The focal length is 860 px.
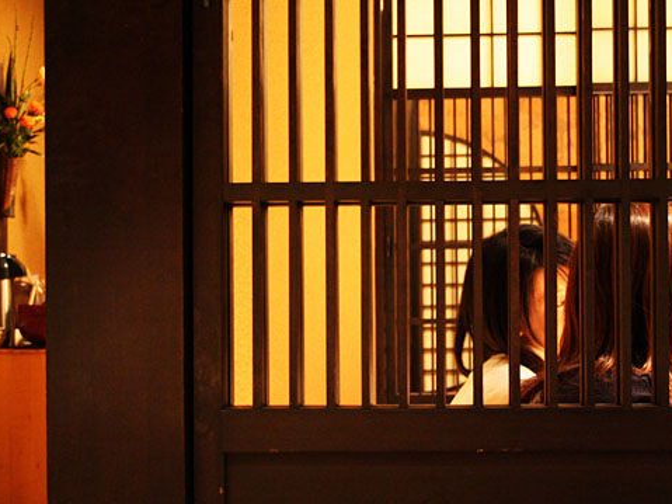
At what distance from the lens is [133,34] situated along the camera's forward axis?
0.76 m

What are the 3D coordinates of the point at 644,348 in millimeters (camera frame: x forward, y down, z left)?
(1049, 121, -384)

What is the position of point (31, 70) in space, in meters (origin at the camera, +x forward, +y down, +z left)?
(4.10, -0.84, 1.41)

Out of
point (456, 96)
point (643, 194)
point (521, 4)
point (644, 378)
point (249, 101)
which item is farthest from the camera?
point (521, 4)

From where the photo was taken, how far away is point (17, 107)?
376cm

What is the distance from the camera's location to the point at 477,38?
29.1 inches

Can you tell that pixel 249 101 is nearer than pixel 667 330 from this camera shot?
No

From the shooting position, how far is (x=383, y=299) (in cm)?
83

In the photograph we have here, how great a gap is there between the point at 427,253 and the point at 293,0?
8.92ft

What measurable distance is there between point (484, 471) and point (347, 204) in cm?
26

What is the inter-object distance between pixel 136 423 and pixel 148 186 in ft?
0.67

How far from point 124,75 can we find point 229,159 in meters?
0.11

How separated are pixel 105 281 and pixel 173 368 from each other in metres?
0.09

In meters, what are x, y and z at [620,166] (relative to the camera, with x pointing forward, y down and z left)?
(0.74, -0.07, -0.25)

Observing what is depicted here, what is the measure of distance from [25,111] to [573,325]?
328cm

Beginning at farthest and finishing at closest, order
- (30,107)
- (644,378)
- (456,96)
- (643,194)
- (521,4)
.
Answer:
(30,107) → (521,4) → (456,96) → (644,378) → (643,194)

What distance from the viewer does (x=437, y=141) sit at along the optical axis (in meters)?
0.75

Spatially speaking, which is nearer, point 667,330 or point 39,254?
point 667,330

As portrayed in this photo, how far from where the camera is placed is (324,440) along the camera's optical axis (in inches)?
29.8

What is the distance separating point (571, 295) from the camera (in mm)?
914

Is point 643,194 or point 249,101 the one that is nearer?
point 643,194

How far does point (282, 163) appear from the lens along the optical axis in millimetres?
2294

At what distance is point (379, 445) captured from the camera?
75cm
